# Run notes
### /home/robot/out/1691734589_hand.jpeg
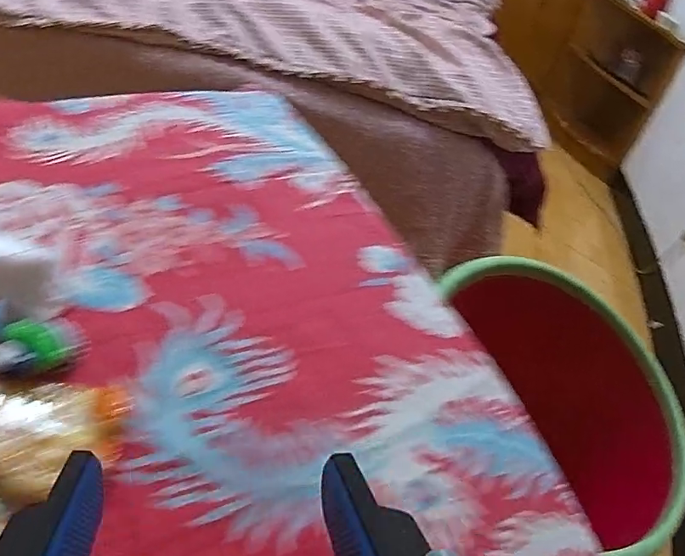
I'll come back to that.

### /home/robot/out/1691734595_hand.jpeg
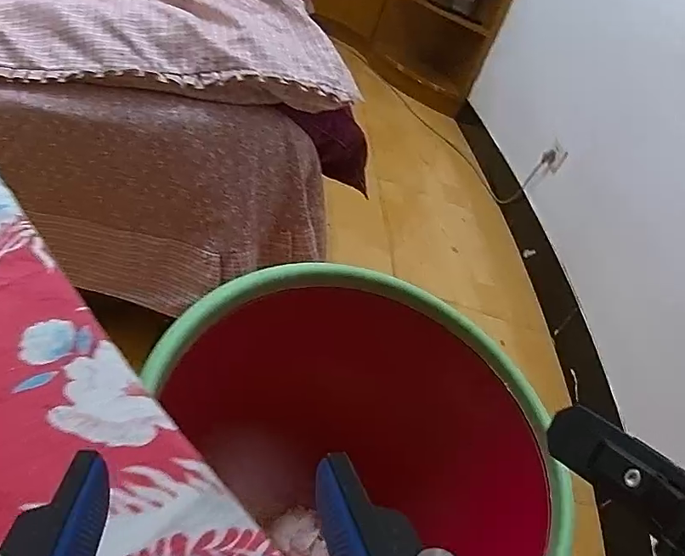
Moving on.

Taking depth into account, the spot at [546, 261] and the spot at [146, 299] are 1191 mm apart.
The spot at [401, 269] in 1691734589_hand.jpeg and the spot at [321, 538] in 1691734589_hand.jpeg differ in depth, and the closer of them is the spot at [321, 538] in 1691734589_hand.jpeg.
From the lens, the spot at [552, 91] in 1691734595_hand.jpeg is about 1608 mm away.
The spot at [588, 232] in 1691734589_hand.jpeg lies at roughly 1790 mm from the camera.
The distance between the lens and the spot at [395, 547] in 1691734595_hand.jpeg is 84 mm.
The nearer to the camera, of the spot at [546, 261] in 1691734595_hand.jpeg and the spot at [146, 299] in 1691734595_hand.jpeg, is the spot at [146, 299] in 1691734595_hand.jpeg.
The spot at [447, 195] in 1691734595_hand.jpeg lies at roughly 1703 mm from the camera.
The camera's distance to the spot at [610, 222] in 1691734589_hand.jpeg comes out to 1957 mm.
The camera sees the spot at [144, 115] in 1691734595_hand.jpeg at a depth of 572 mm.
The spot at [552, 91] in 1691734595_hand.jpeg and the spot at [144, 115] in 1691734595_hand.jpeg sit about 1484 mm from each other.
